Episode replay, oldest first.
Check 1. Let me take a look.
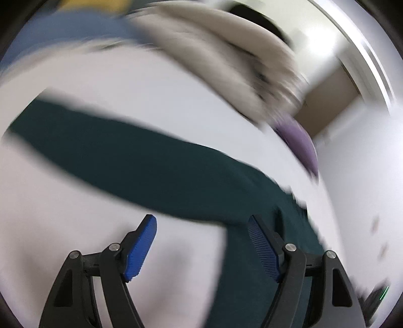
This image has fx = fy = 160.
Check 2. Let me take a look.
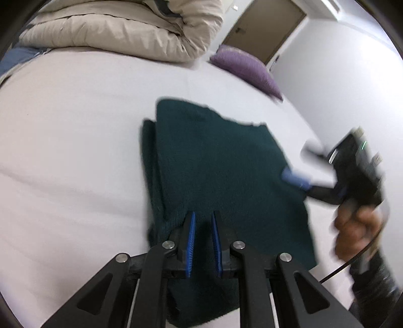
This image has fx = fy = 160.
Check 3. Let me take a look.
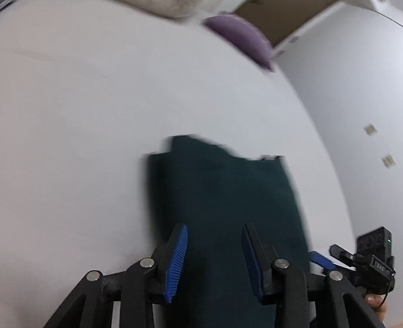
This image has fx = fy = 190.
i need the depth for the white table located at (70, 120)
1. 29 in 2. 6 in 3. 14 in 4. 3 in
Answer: 2
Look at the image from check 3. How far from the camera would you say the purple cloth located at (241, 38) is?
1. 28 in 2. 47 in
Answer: 1
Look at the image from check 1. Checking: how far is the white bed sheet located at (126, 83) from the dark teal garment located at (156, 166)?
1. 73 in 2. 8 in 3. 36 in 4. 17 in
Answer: 2
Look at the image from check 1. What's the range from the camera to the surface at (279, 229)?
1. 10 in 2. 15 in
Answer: 1
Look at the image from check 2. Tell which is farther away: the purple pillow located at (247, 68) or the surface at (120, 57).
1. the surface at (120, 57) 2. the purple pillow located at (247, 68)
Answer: 2
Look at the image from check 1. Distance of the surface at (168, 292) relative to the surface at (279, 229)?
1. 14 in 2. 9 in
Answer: 2
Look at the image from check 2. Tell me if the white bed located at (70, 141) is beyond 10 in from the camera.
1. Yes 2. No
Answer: 2
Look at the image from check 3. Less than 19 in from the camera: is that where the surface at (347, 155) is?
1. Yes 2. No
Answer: 2
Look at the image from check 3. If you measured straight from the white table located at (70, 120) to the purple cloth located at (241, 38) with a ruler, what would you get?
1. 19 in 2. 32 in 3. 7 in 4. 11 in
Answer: 2
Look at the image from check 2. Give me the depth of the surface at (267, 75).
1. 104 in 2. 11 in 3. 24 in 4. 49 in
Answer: 3
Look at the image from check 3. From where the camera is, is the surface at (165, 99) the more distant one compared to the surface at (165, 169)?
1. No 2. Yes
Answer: 2
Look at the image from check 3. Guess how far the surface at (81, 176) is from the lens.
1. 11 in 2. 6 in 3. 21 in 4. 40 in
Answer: 2
